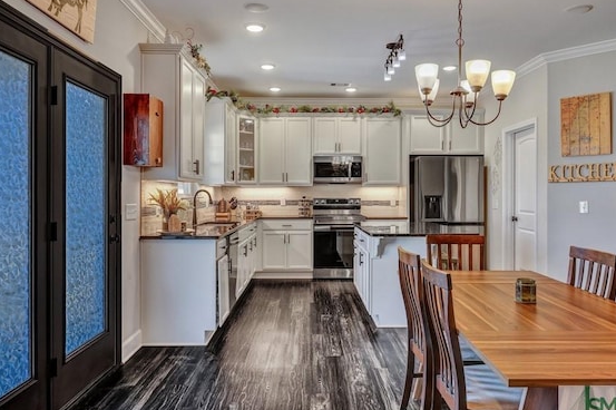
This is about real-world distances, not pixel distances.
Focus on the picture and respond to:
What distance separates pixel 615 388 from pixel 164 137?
325 cm

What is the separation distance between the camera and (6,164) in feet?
6.74

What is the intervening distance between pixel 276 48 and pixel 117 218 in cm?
227

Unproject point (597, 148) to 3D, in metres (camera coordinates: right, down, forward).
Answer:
(2.80, -0.54, 4.27)

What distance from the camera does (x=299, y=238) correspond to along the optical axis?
20.5 ft

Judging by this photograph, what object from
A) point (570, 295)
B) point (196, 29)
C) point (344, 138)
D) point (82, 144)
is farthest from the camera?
point (344, 138)

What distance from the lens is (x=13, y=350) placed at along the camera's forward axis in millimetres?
2132

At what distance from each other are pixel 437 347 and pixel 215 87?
4.67 metres

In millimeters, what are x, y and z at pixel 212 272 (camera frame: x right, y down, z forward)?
(-765, 537, 3611)

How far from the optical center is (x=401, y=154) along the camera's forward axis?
647 cm

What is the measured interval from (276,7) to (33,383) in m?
2.87

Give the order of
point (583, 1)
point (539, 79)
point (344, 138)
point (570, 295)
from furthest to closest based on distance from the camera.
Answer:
1. point (344, 138)
2. point (539, 79)
3. point (583, 1)
4. point (570, 295)

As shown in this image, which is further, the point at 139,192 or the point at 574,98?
the point at 574,98

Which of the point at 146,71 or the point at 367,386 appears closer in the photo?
the point at 367,386

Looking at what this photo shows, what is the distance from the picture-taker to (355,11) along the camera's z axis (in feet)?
11.4

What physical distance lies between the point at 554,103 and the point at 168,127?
3811 millimetres

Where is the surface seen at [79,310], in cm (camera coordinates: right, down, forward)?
(-137, 63, 274)

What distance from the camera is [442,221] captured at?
6.14 meters

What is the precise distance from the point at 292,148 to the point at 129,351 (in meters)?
3.81

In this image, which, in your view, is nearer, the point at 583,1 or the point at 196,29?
the point at 583,1

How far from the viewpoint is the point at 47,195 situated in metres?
2.34

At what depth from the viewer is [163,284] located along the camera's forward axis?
3614mm

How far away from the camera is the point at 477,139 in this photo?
636 cm
